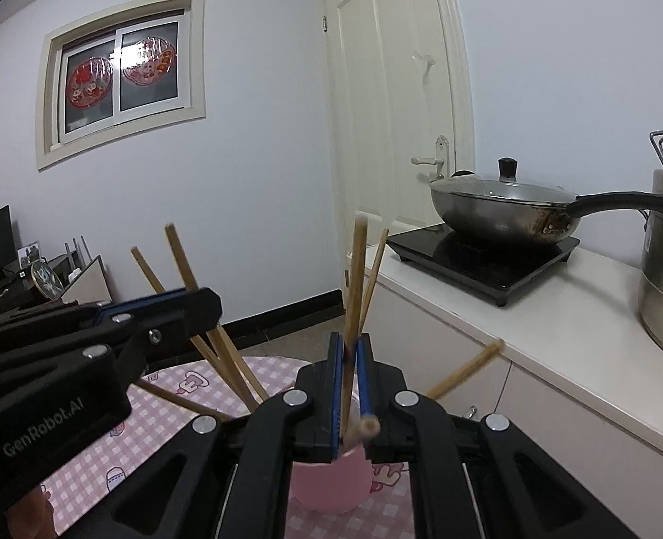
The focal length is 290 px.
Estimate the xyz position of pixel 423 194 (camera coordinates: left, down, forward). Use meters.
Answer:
(-0.343, -0.283, 1.036)

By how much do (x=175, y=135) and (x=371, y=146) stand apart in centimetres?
99.6

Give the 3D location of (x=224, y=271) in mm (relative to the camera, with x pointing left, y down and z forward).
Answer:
(602, 13, 1576)

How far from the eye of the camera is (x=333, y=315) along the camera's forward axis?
1875mm

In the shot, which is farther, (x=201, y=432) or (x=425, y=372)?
(x=425, y=372)

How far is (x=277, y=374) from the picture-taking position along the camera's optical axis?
39.3 cm

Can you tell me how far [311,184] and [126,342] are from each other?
164.4 centimetres

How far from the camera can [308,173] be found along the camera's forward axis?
1.60 m

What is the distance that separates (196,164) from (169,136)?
0.22m

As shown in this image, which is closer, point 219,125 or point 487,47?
point 487,47

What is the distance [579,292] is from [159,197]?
1666mm

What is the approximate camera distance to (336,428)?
0.07 meters

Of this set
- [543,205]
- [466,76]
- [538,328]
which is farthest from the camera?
[466,76]

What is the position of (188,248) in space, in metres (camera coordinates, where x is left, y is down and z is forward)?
(0.774, -0.114, 1.446)

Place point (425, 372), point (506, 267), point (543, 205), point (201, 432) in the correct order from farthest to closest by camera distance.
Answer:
point (425, 372) → point (506, 267) → point (543, 205) → point (201, 432)

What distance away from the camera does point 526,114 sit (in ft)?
1.84

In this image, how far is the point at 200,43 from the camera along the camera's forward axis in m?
1.10

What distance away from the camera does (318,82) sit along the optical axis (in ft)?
4.72

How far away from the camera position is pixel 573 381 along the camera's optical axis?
8.29 inches

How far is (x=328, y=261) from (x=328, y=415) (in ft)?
5.78

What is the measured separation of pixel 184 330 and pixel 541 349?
351 millimetres

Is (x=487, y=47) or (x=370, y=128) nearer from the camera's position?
(x=487, y=47)

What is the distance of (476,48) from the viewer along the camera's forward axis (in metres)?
0.60
